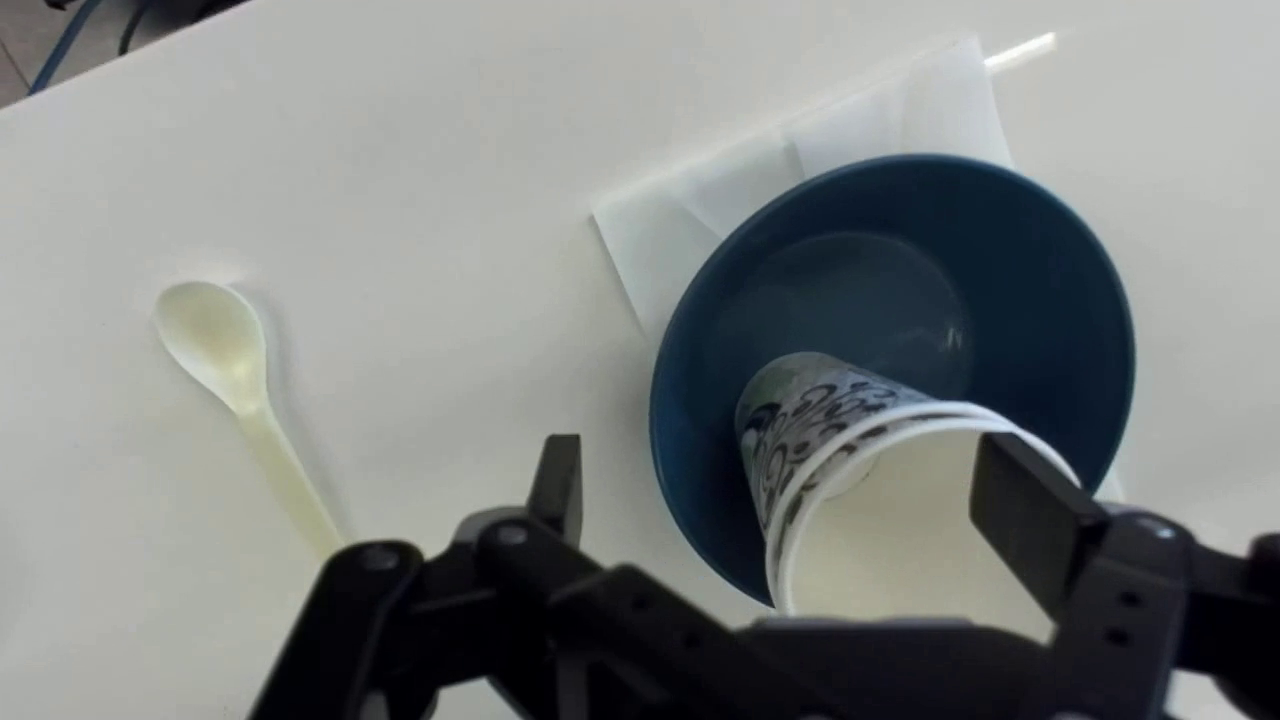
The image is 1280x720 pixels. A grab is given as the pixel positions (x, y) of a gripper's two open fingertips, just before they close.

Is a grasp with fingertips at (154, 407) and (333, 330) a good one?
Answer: Yes

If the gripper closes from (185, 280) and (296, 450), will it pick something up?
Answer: No

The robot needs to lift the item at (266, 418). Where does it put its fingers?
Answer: [[168, 409], [321, 312]]

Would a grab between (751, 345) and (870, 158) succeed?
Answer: No

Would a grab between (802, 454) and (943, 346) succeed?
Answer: No

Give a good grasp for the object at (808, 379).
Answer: [[913, 319], [941, 445]]

